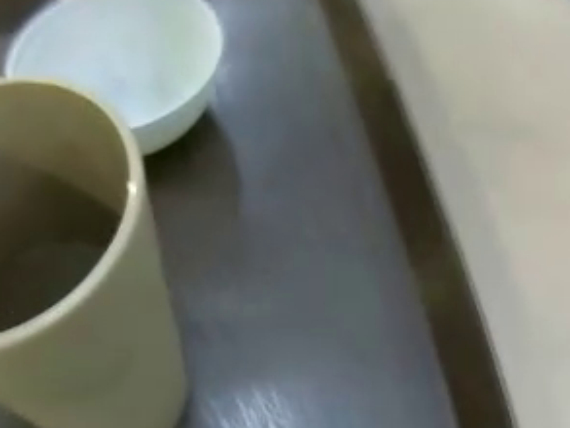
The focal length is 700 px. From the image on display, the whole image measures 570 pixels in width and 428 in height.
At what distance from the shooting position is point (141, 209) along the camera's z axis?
0.182m

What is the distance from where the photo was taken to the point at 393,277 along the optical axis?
1.160 ft

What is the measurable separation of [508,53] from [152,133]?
248 millimetres

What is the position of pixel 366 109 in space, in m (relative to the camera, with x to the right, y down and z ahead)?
(0.048, -0.062, 0.412)

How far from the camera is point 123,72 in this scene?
0.421 meters

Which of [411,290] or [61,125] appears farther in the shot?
[411,290]

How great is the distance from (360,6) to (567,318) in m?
0.230

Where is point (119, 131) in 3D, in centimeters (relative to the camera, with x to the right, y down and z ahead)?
(-4.6, -2.4, 19.5)

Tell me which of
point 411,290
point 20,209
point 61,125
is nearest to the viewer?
point 61,125

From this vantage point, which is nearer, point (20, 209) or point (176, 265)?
point (20, 209)

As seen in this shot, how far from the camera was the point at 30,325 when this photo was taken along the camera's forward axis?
0.526ft

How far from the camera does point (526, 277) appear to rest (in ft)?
1.178

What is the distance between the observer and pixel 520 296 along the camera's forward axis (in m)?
0.352

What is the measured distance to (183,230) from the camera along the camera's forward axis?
37.0 centimetres

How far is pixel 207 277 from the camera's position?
354 mm

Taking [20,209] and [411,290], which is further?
[411,290]

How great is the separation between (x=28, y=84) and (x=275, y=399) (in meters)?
0.183

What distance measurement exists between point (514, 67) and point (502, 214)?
0.407 ft

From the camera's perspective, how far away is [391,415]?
0.312 meters

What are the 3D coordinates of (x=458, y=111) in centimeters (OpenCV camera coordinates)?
(10.6, -6.5, 42.5)

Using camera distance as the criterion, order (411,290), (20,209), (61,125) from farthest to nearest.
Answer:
(411,290)
(20,209)
(61,125)

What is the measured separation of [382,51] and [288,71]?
0.059 meters
